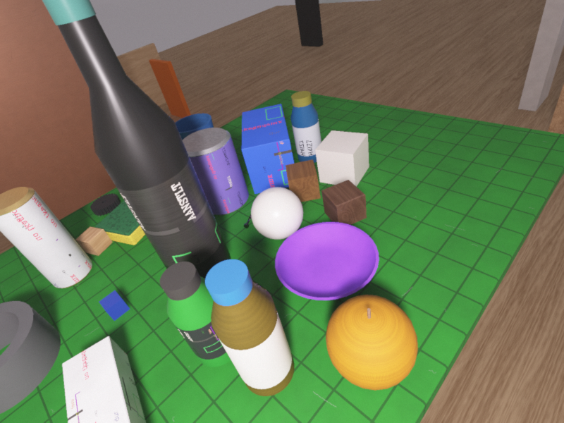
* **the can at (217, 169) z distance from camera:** 45.6 centimetres.
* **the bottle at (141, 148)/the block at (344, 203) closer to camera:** The bottle.
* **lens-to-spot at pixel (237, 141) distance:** 68.7 centimetres.
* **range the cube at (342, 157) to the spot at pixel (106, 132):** 29.9 centimetres.
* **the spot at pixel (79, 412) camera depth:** 27.7 centimetres.
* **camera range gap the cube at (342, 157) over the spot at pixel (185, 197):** 13.8 centimetres.
